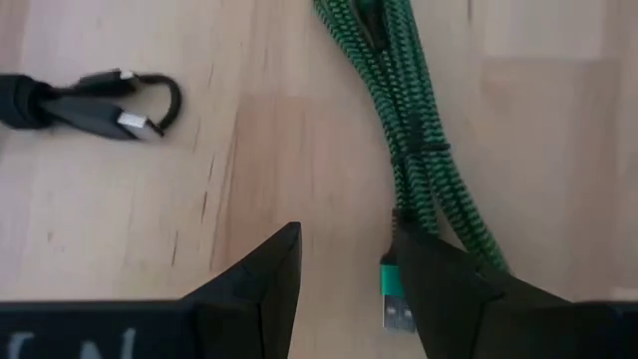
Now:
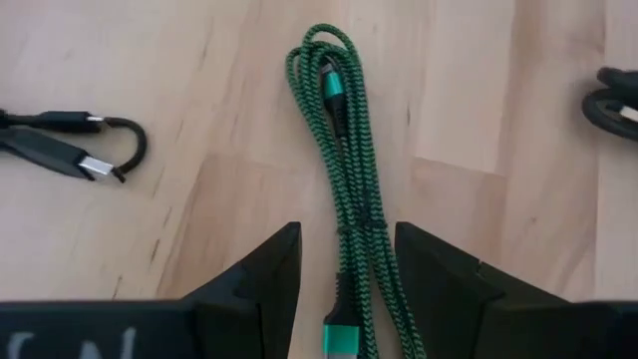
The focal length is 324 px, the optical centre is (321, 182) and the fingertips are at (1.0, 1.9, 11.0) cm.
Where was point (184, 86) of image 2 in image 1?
[208, 28]
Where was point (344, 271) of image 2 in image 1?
[401, 207]
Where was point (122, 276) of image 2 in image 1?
[178, 231]
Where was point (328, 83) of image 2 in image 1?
out of view
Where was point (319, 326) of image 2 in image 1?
[376, 266]
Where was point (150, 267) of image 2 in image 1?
[202, 220]
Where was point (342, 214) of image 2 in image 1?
[392, 142]
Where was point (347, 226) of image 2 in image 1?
[399, 155]
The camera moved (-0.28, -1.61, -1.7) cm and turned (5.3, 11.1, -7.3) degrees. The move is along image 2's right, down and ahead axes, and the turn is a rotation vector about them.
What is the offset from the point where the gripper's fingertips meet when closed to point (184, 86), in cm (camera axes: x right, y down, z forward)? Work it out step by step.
In image 1: (208, 28)
Lens distortion: small
With the camera's turn undone = (208, 28) rotated by (-5.3, -11.1, 7.3) degrees = (159, 35)
Disparity in y = 35 − 86 = -51 px
Pixels from centre = 35 − 182 = -147 px
Depth = (focal length × move down − pixels from centre × move ahead) / disparity = (324 × (-1.61) − (-147) × (-1.7)) / (-51) = (-521.64 − 249.9) / (-51) = -771.54 / (-51) = 15.1 cm
Right of the camera = (x − centre x) × depth / focal length = (184 − 321) × 15.1 / 324 = -6.4 cm
Down from the camera = (y − centre y) × depth / focal length = (86 − 182) × 15.1 / 324 = -4.5 cm
Offset = (right, down, depth) − fingertips = (-6.4, -4.5, 15.1) − (1.0, 1.9, 11.0) = (-7.4, -6.4, 4.1) cm
Would closing now pinch that exact spot? no
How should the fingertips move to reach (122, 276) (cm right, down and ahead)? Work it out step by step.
In image 1: (178, 231)
Lens distortion: small
With the camera's turn undone = (178, 231) rotated by (-5.3, -11.1, 7.3) degrees = (83, 244)
Disparity in x = 83 − 122 = -39 px
Pixels from centre = 83 − 321 = -238 px
Depth = (focal length × move right − pixels from centre × move ahead) / disparity = (324 × (-0.28) − (-238) × (-1.7)) / (-39) = (-90.72 − 404.6) / (-39) = -495.32 / (-39) = 12.7 cm
Right of the camera ≈ -7.9 cm
Down from the camera ≈ 3.8 cm
Offset = (right, down, depth) − fingertips = (-7.9, 3.8, 12.7) − (1.0, 1.9, 11.0) = (-8.9, 1.9, 1.7) cm
Would closing now pinch that exact spot? no
